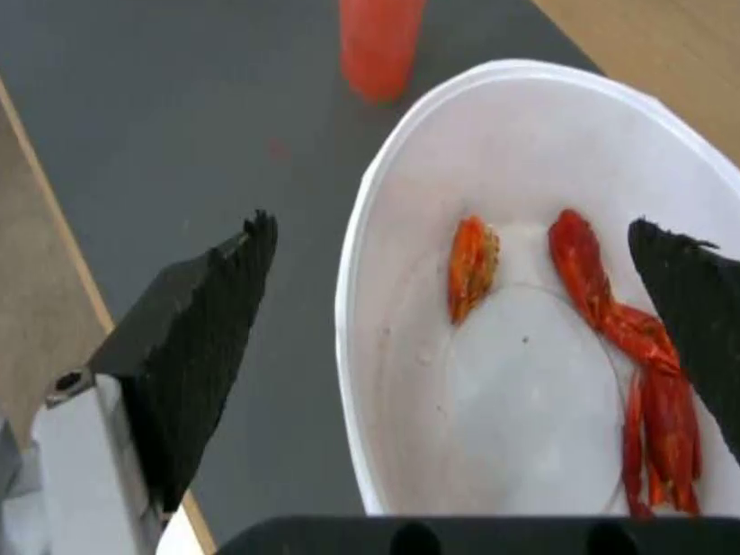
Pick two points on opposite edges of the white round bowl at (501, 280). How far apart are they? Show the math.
Real span ~ 18.9 cm
Edge pixels: (385, 144), (622, 420)
Span in the image = sqrt((622 - 385)**2 + (420 - 144)**2) = 364 px
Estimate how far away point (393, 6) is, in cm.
29.1
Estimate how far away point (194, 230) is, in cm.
27.2
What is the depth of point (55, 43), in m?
0.310
